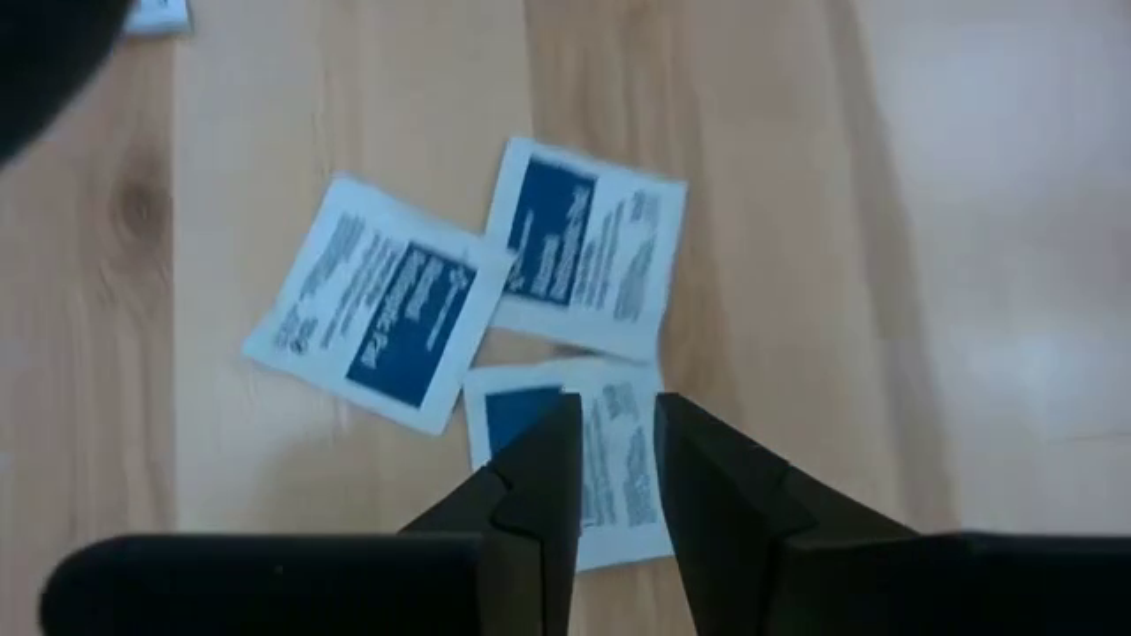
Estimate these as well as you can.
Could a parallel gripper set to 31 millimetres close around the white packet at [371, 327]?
no

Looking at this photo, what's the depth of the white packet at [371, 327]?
about 13.7 centimetres

